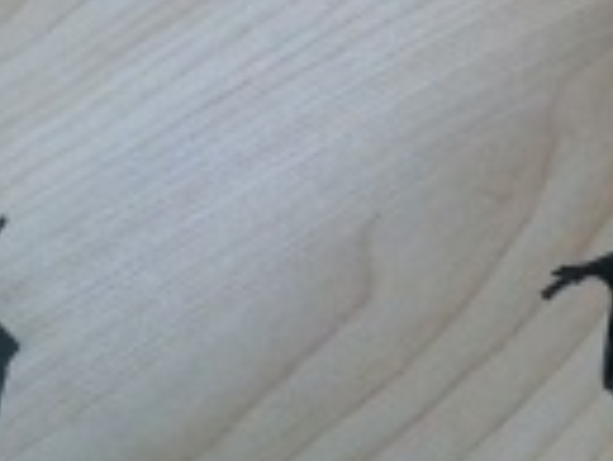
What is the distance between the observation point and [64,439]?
7.28 inches

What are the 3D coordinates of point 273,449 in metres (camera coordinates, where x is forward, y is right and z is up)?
(0.190, -0.006, -0.040)

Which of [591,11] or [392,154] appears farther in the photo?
[591,11]

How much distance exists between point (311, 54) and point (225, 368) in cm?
7.4

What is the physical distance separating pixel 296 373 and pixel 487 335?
0.04 m

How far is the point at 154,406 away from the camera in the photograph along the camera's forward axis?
19.0 centimetres

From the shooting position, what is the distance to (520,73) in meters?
0.23

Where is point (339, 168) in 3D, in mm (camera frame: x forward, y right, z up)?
(217, 6, 13)

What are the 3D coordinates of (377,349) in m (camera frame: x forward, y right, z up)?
(0.201, 0.013, -0.023)

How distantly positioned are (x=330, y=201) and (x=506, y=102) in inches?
1.86

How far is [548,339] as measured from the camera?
0.21 meters

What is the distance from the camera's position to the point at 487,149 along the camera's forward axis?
22.4cm

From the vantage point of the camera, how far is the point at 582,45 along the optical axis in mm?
239

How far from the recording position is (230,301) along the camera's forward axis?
201 mm

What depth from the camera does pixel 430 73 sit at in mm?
230

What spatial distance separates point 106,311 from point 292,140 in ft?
0.18

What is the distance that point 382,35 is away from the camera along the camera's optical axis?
233mm

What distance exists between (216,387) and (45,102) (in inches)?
2.80

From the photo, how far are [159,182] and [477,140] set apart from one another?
6.9 centimetres
